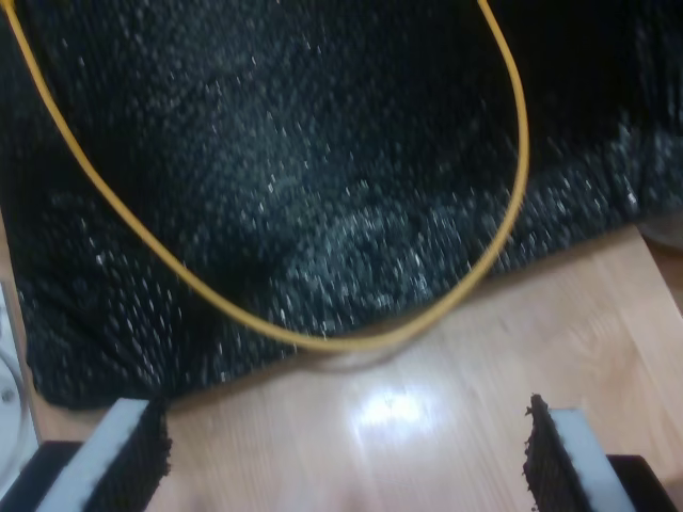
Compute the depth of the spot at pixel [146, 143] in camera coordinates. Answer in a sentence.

The camera is separated from the spot at pixel [146, 143] by 18 in.

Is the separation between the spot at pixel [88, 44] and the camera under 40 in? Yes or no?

Yes

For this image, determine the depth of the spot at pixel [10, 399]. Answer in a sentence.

The spot at pixel [10, 399] has a depth from the camera of 18 in.

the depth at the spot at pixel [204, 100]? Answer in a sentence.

The spot at pixel [204, 100] is at a depth of 18 in.

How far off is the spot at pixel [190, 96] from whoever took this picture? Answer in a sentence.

The camera's distance to the spot at pixel [190, 96] comes out to 18 in.

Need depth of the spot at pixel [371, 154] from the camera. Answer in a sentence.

The camera's distance to the spot at pixel [371, 154] comes out to 18 in.

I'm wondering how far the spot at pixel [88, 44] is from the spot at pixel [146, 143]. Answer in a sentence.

The Euclidean distance from the spot at pixel [146, 143] to the spot at pixel [88, 44] measures 4 in.

